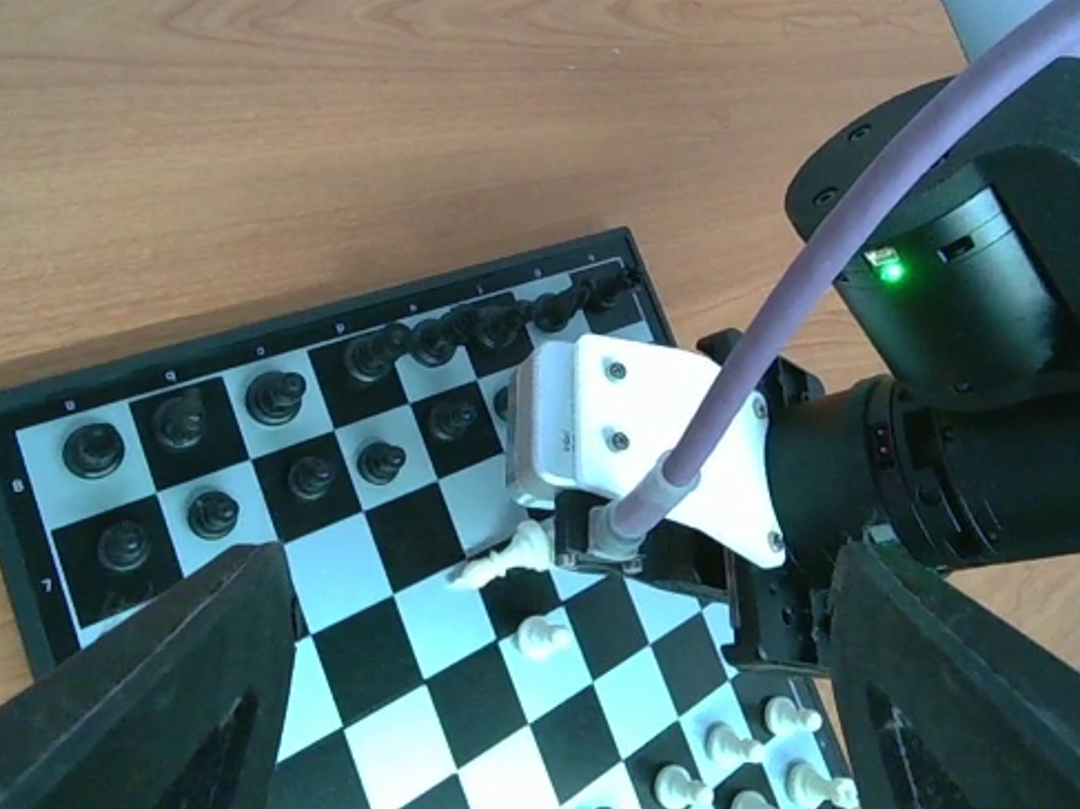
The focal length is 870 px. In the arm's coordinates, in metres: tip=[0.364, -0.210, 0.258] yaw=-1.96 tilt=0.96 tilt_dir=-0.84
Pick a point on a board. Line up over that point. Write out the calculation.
Board: pixel (420, 712)
Spot straight below the gripper: (179, 628)
Offset right in the image ≈ 0.081 m
Offset up in the image ≈ -0.026 m
Image right, in the arm's axes = (cos(yaw), sin(yaw)) = (cos(-1.96), sin(-1.96)) = (-0.379, -0.925)
Image up, in the arm's axes = (-sin(yaw), cos(yaw)) = (0.925, -0.379)
Move = offset right × image right + offset up × image up = 0.081 × (-0.379, -0.925) + (-0.026) × (0.925, -0.379) = (-0.055, -0.065) m
Target = tip + move = (0.364, -0.210) + (-0.055, -0.065) = (0.309, -0.275) m
Distance to move = √((-0.055)² + (-0.065)²) = 0.085 m
Lined up to begin with (within 0.02 m)? 0.085 ≥ 0.02, so no
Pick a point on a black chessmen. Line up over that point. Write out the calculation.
Black chessmen: pixel (94, 451)
Spot straight below the gripper: (179, 628)
Offset right in the image ≈ -0.038 m
Offset up in the image ≈ 0.053 m
Image right, in the arm's axes = (cos(yaw), sin(yaw)) = (cos(-1.96), sin(-1.96)) = (-0.379, -0.925)
Image up, in the arm's axes = (-sin(yaw), cos(yaw)) = (0.925, -0.379)
Move = offset right × image right + offset up × image up = -0.038 × (-0.379, -0.925) + 0.053 × (0.925, -0.379) = (0.063, 0.015) m
Target = tip + move = (0.364, -0.210) + (0.063, 0.015) = (0.427, -0.195) m
Distance to move = √(0.063² + 0.015²) = 0.065 m
Lined up to begin with (within 0.02 m)? 0.065 ≥ 0.02, so no
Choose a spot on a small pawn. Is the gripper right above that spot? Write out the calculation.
Small pawn: pixel (783, 717)
Spot straight below the gripper: (179, 628)
Offset right in the image ≈ 0.251 m
Offset up in the image ≈ -0.034 m
Image right, in the arm's axes = (cos(yaw), sin(yaw)) = (cos(-1.96), sin(-1.96)) = (-0.379, -0.925)
Image up, in the arm's axes = (-sin(yaw), cos(yaw)) = (0.925, -0.379)
Move = offset right × image right + offset up × image up = 0.251 × (-0.379, -0.925) + (-0.034) × (0.925, -0.379) = (-0.127, -0.219) m
Target = tip + move = (0.364, -0.210) + (-0.127, -0.219) = (0.237, -0.429) m
Distance to move = √((-0.127)² + (-0.219)²) = 0.253 m
Lined up (within 0.02 m)? 0.253 ≥ 0.02, so no
